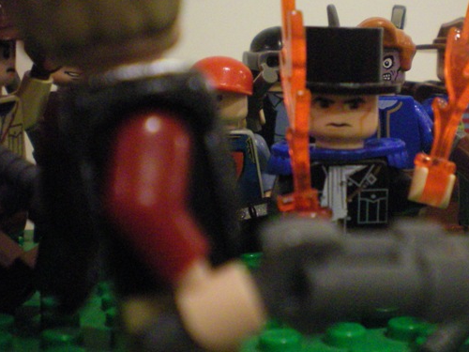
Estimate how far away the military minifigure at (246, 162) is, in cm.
15.0
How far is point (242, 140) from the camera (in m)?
0.143
